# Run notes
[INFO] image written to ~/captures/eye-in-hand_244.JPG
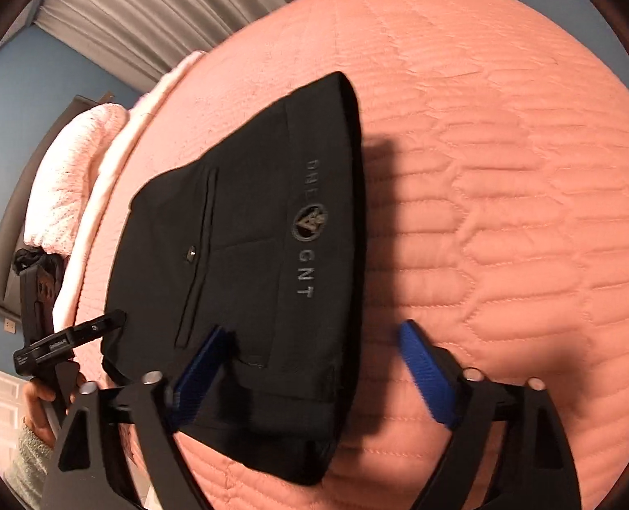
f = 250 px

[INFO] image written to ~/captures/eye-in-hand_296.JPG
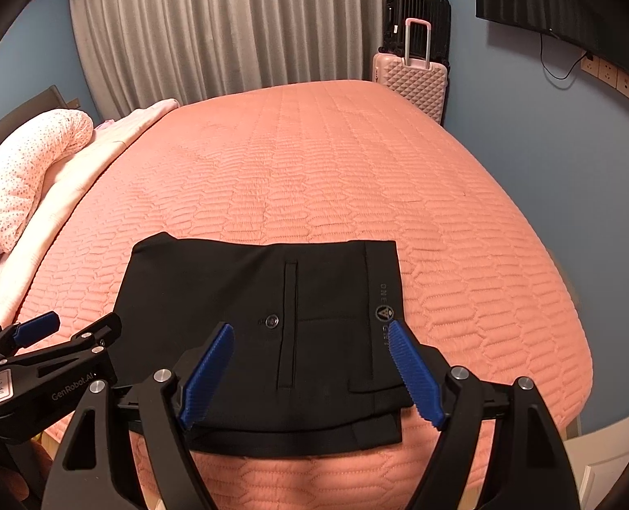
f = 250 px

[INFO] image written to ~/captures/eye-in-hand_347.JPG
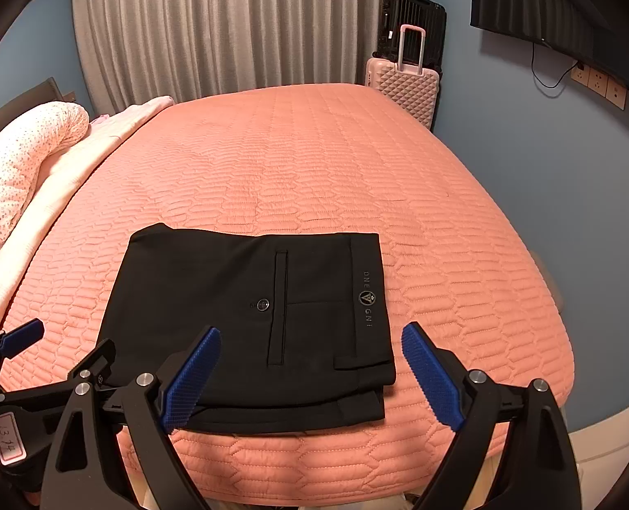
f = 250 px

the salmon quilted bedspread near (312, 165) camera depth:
45.4cm
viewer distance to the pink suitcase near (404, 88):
110.2cm
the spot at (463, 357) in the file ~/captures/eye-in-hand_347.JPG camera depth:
21.3cm
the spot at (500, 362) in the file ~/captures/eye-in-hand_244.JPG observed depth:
7.4cm
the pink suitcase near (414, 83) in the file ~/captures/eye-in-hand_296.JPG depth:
105.4cm
